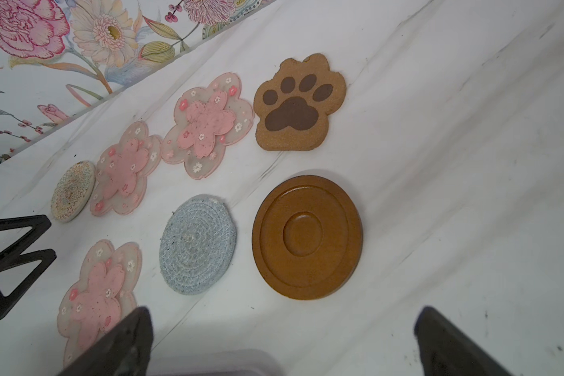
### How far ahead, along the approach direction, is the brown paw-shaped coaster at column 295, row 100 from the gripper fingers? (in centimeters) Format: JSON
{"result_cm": 25.9}

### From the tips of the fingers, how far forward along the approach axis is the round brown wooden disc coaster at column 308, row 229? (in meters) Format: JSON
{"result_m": 0.143}

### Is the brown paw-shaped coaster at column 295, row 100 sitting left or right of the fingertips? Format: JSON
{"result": "right"}

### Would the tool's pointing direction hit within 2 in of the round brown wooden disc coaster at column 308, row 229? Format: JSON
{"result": false}

